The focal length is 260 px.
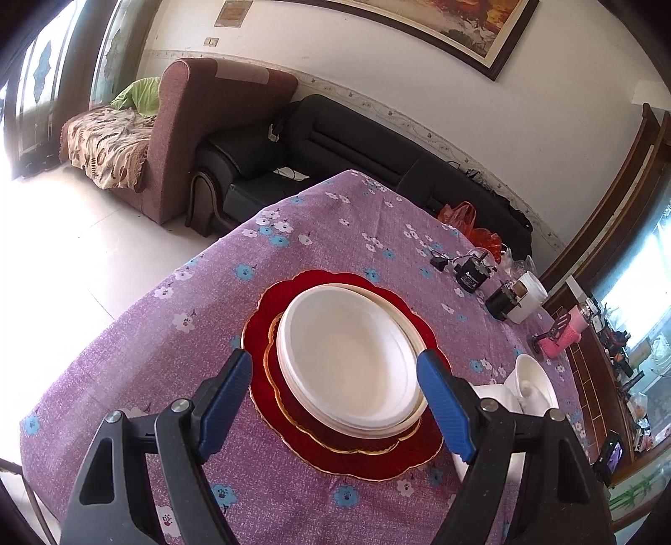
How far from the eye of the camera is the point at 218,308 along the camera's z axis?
22.3 cm

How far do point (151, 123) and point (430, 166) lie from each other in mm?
1906

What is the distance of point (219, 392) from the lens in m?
0.078

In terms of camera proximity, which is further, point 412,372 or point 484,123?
point 484,123

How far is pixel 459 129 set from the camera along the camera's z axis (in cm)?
133.9

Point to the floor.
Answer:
(84, 242)

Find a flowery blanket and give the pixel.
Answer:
(108, 146)

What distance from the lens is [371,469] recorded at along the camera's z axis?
5.78 inches

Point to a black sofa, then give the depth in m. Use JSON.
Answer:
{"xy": [335, 141], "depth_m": 1.385}

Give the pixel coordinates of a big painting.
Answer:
(461, 25)

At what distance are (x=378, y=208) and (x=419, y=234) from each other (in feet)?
0.368

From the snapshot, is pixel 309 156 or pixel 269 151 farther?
pixel 309 156

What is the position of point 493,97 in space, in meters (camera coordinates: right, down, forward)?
(1.035, -1.207, 1.116)

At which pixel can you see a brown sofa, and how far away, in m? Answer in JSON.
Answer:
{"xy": [201, 126], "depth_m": 0.955}

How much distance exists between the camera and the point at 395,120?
4.708ft

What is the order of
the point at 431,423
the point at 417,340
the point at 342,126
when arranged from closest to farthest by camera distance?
1. the point at 431,423
2. the point at 417,340
3. the point at 342,126

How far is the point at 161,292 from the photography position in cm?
20.9

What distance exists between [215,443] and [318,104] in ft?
5.645

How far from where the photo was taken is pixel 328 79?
137.9 cm

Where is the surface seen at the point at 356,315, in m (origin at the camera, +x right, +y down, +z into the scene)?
(0.021, 0.031, 0.248)

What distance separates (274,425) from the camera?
14.1cm

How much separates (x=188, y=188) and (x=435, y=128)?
1.566 metres

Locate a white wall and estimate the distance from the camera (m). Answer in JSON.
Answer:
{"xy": [419, 84], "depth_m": 1.242}
